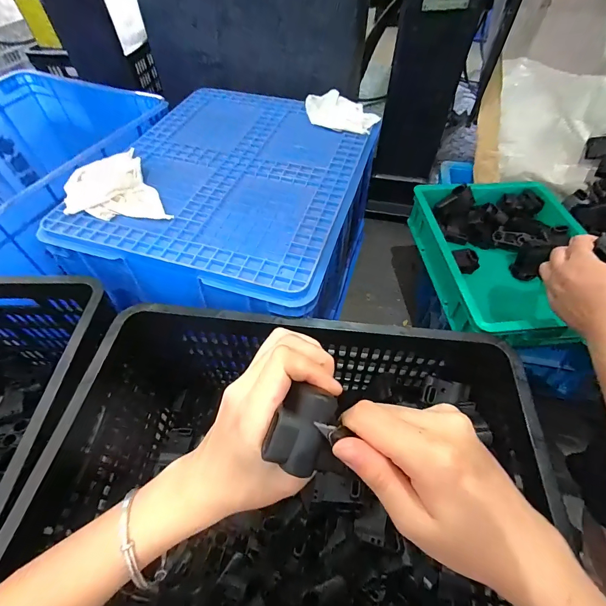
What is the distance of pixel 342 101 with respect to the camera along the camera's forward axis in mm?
727

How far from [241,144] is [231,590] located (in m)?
0.708

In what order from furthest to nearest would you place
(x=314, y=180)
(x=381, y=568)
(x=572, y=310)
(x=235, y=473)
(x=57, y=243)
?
1. (x=314, y=180)
2. (x=57, y=243)
3. (x=381, y=568)
4. (x=572, y=310)
5. (x=235, y=473)

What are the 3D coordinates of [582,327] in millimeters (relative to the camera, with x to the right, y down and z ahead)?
(301, 26, 367)

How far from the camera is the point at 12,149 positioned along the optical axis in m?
0.892

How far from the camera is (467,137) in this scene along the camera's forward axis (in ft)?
3.285

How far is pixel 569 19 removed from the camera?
718 millimetres

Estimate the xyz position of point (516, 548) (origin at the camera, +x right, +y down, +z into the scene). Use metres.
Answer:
(0.098, 0.112, 0.155)

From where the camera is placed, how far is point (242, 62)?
0.770 metres

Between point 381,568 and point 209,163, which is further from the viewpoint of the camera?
point 209,163

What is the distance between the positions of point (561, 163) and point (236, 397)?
0.948 m

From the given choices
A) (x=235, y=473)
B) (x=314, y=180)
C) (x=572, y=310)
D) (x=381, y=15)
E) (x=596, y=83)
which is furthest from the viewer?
(x=381, y=15)

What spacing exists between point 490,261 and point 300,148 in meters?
0.425

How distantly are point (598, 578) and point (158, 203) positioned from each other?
0.780 meters

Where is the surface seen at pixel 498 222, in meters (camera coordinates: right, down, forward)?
(0.361, -0.149, 0.629)

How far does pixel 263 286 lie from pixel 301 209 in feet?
0.552

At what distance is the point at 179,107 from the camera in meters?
0.753

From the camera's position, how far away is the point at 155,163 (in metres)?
0.635

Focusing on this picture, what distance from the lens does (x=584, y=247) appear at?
376 millimetres

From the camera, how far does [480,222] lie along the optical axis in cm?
63.4

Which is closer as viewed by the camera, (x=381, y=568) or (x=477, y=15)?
(x=381, y=568)

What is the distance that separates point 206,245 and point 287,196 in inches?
6.75
